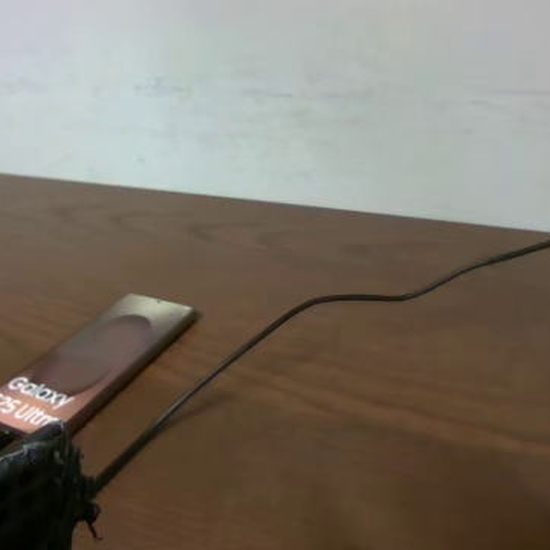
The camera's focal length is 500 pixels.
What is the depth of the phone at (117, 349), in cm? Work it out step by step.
Real size ≈ 15.7 cm
Endpoints: (6, 432), (179, 304)
Apparent size = √((179 − 6)² + (432 − 304)²) = 215 px
Distance from the camera = focal length × real size / apparent size = 500 × 15.7 / 215 = 36.5 cm
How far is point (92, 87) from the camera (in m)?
0.65
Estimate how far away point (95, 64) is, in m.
0.63
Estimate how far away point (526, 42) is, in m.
0.48
